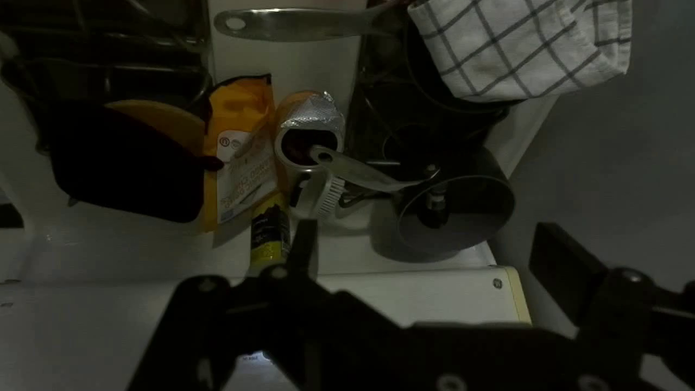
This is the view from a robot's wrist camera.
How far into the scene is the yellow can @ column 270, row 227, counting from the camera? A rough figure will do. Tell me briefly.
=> It's 567 mm away.
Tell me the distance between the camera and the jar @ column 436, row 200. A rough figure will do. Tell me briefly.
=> 594 mm or so.
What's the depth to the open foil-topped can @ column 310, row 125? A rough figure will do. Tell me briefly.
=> 471 mm or so.
